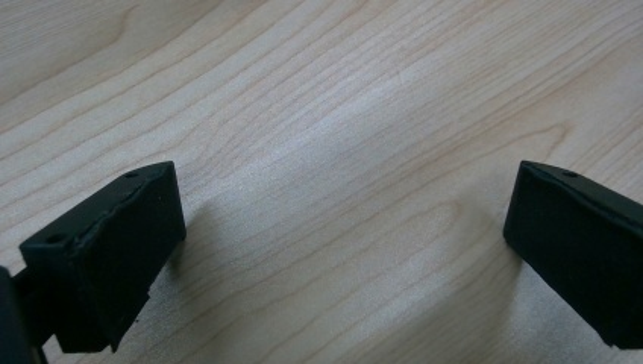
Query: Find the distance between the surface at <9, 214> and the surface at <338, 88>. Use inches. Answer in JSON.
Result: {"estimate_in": 4.3}
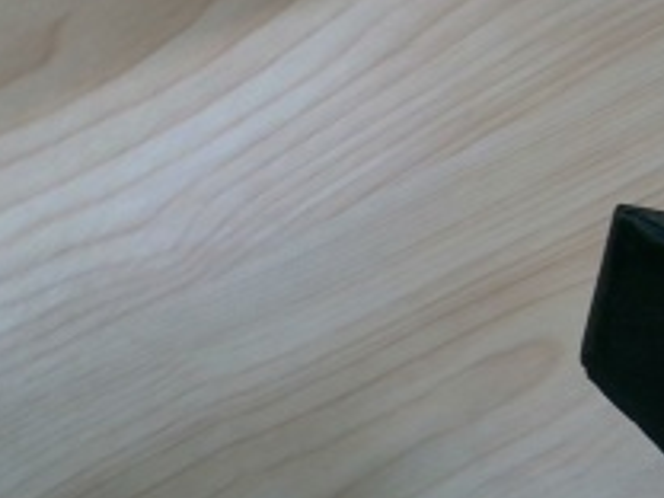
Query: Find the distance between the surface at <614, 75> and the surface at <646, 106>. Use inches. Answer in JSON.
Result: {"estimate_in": 0.5}
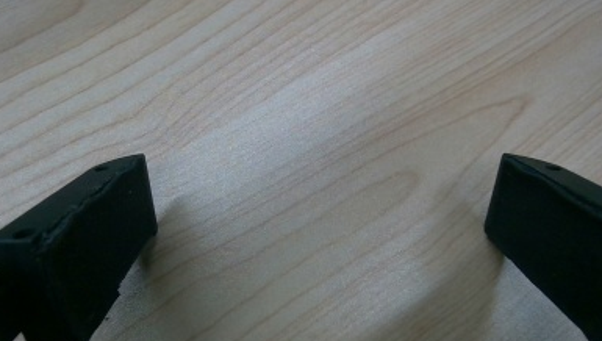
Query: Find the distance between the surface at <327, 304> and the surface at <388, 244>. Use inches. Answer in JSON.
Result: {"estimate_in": 0.9}
